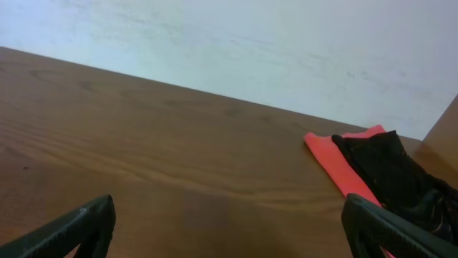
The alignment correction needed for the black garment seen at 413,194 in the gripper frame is 30.6 centimeters right and 18.5 centimeters down.
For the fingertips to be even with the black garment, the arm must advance 22.9 centimeters.
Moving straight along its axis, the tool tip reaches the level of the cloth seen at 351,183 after 25.3 centimeters.
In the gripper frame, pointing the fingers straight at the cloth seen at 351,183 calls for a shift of 21.3 centimeters right and 18.2 centimeters down.
